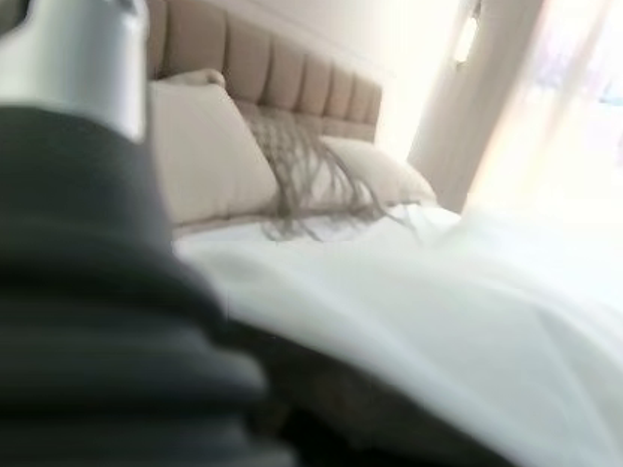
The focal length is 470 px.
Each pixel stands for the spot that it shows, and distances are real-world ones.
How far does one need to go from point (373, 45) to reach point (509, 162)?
61.10 inches

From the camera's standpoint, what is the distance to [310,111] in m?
1.636

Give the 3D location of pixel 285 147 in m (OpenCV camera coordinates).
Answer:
(-0.057, -0.218, 1.168)

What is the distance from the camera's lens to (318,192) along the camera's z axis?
115.0 cm

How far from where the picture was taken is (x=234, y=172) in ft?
3.209

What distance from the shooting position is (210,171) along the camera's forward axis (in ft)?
3.026

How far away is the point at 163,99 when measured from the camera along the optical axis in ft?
3.161

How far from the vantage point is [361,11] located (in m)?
1.979

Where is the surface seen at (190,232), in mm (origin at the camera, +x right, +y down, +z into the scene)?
(-209, -4, 854)

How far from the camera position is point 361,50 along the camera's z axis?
82.33 inches

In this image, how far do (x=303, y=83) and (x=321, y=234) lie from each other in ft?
2.267

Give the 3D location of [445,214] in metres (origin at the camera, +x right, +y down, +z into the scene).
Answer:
(0.503, -0.074, 1.684)

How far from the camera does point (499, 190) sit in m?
3.264

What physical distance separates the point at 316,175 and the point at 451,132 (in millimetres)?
2346

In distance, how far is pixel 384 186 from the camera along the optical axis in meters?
1.474
